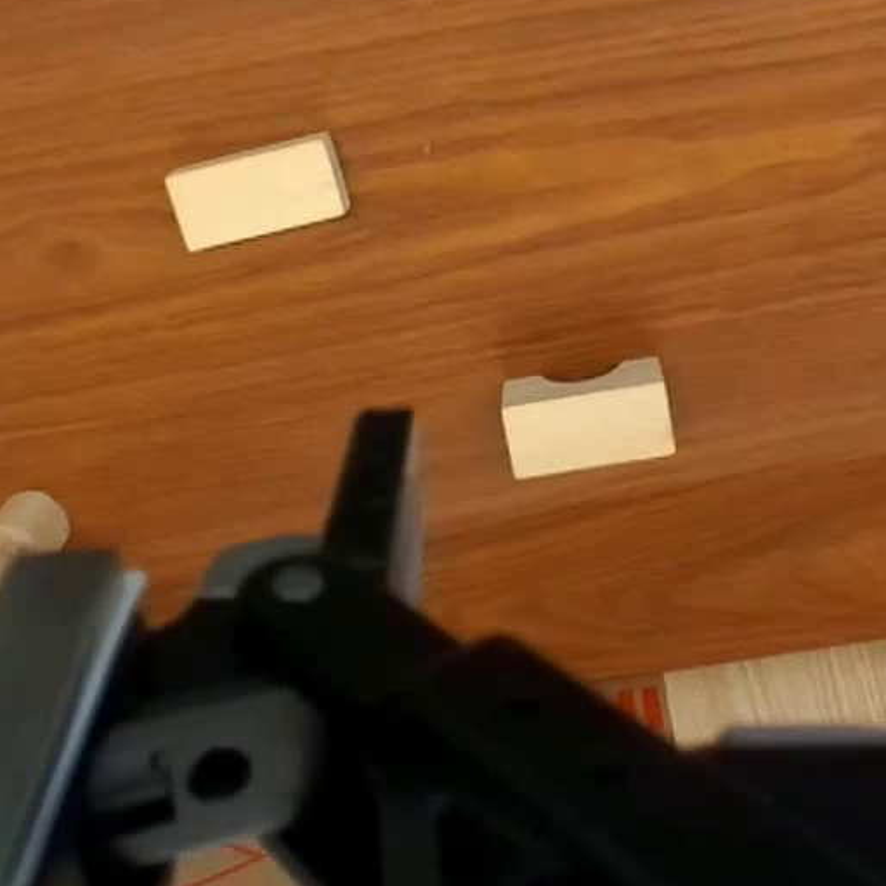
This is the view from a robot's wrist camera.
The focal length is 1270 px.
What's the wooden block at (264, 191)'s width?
3.1 centimetres
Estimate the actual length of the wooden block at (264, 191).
6.2 centimetres
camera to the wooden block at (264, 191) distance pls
46.2 centimetres
